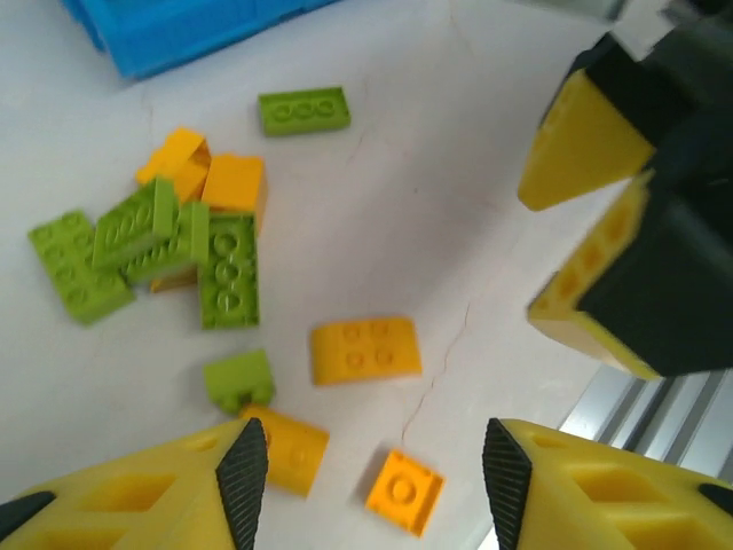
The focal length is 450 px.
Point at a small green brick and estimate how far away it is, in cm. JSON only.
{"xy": [141, 222], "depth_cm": 23.0}
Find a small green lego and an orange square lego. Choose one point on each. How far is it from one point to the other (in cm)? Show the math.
Small green lego: pixel (237, 380), depth ≈ 22.3 cm
Orange square lego: pixel (406, 492), depth ≈ 22.8 cm
Offset across the image ≈ 10.2 cm
Depth offset = 22.8 - 22.3 = 0.5 cm
Distance = √(offset across the image² + depth offset²) = √(10.2² + 0.5²) = 10.2 cm
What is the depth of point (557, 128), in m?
0.199
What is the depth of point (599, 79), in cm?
18.3
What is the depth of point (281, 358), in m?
0.260
